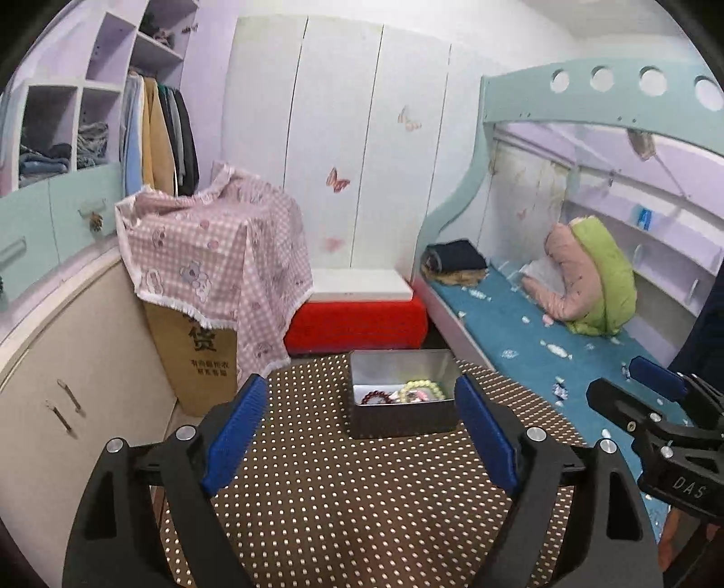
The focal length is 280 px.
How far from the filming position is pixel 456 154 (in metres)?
1.387

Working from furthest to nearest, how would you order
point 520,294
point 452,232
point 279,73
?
point 452,232 > point 520,294 > point 279,73

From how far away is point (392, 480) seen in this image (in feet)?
0.885

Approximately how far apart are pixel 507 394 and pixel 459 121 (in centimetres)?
151.1

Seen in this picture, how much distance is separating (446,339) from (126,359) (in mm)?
1321

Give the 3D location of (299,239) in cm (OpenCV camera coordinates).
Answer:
(-31.0, -30.9, 131.4)

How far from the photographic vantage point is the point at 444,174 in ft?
4.719

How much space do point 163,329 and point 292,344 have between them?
0.670 meters

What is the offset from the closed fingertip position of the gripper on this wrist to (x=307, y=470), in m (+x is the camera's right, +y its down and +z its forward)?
(-0.063, 0.155, 0.143)

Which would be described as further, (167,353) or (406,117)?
(406,117)

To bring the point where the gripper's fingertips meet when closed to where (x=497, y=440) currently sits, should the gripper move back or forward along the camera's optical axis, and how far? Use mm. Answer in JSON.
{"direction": "back", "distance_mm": 57}

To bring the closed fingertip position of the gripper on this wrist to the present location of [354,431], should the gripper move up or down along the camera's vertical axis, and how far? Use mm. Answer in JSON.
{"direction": "down", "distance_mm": 118}

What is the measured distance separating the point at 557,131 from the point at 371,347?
5.050 feet

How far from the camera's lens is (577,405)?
2.349ft

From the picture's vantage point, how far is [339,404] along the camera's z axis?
1.209ft

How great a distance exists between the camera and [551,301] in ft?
4.129

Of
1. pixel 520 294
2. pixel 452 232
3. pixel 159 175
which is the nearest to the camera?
pixel 159 175

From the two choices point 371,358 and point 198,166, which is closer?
point 371,358

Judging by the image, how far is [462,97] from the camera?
1.207 metres

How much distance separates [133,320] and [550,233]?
2.024m

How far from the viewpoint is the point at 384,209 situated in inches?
58.78

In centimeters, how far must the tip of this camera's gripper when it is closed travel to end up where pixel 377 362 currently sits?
25.3

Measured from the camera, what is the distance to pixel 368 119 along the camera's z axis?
1.229 meters

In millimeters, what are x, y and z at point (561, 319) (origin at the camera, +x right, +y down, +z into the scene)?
(1027, 84, 1186)

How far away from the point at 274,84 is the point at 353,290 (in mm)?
1158

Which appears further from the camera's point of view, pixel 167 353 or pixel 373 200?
pixel 373 200

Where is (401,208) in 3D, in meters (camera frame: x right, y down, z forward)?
(0.215, -0.532, 1.510)
